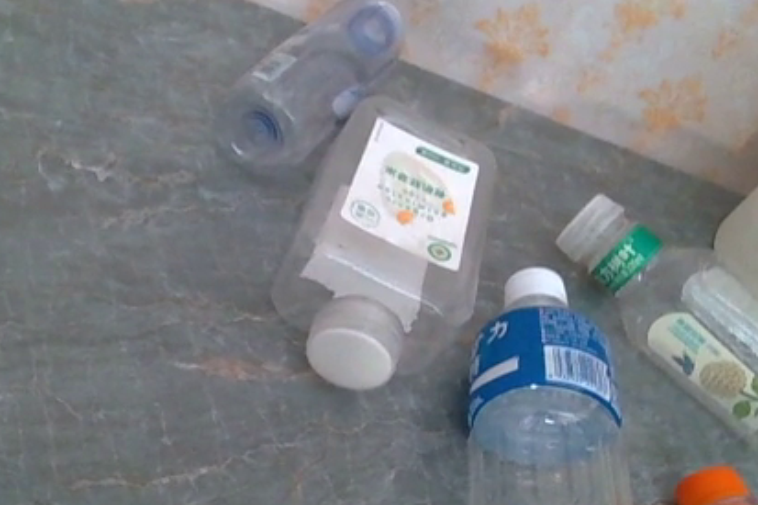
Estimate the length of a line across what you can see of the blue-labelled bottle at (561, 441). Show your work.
Real size ≈ 6.2 cm
Edges: (468, 441), (624, 441)
Apparent size = 624 - 468 = 156 px
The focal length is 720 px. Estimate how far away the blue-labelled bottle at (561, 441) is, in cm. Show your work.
Distance = focal length × real size / apparent size = 720 × 6.2 / 156 = 28.6 cm
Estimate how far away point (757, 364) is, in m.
0.374
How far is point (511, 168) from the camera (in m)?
0.493
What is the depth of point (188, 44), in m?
0.452
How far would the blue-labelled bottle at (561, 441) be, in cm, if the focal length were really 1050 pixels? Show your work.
Distance = focal length × real size / apparent size = 1050 × 6.2 / 156 = 41.7 cm
